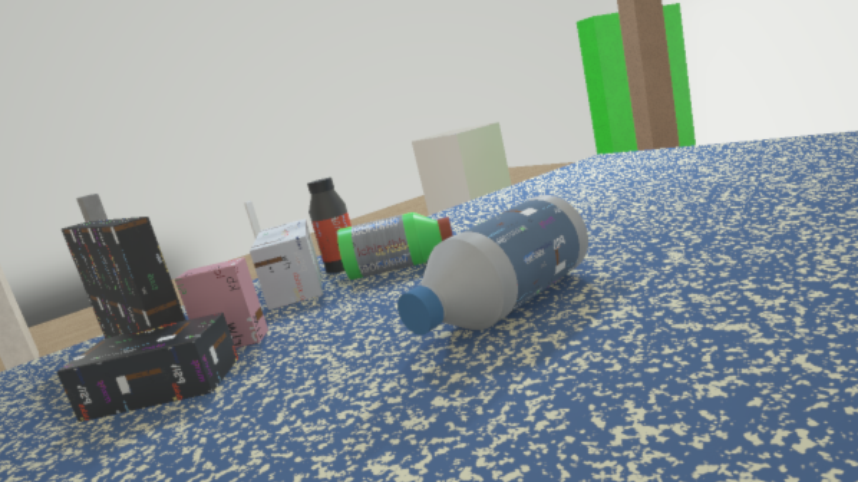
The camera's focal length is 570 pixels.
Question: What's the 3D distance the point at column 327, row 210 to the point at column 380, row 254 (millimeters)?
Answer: 105 mm

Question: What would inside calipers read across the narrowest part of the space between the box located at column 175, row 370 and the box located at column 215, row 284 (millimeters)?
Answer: 28 mm

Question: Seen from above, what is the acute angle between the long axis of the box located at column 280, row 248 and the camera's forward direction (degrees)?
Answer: 9°

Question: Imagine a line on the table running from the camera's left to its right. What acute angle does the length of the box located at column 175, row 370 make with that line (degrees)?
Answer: 0°

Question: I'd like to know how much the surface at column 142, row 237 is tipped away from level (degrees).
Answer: 90°

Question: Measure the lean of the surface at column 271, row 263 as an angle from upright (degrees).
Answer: 0°

